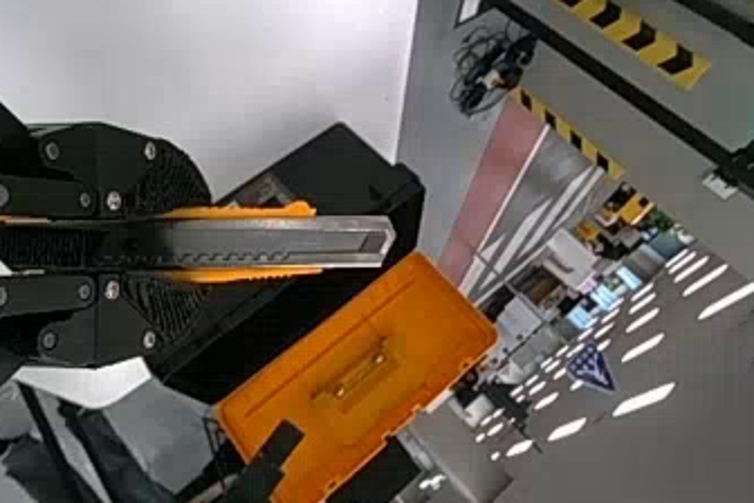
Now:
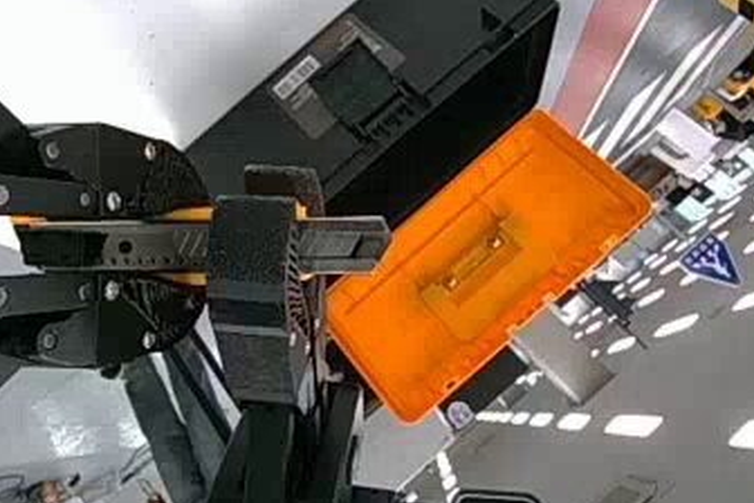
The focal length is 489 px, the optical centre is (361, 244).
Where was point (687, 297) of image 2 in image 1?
[574, 402]
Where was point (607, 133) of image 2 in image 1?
[504, 246]
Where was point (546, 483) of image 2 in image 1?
out of view
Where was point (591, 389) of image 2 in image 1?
[490, 494]
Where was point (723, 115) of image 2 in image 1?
[600, 237]
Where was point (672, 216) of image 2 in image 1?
[562, 324]
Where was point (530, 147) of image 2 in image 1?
[410, 279]
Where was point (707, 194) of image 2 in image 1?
[593, 304]
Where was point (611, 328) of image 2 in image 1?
[510, 431]
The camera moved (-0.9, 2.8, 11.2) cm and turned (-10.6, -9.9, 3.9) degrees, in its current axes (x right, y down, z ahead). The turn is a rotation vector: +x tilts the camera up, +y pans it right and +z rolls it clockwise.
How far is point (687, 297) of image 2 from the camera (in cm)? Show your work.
Match in image 1: (574, 402)
Lens distortion: small
Corrected for the turn = (574, 402) rotated by (10.6, 9.9, -3.9) degrees = (681, 299)
Parallax in x = 681 − 687 = -6 px, too small to triangulate
Estimated depth ≈ 638.0 cm
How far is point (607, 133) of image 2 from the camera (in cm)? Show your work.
Match in image 1: (504, 246)
Lens distortion: small
Corrected for the turn = (504, 246) rotated by (10.6, 9.9, -3.9) degrees = (602, 137)
Parallax in x = 602 − 607 = -5 px, too small to triangulate
Estimated depth ≈ 556.9 cm
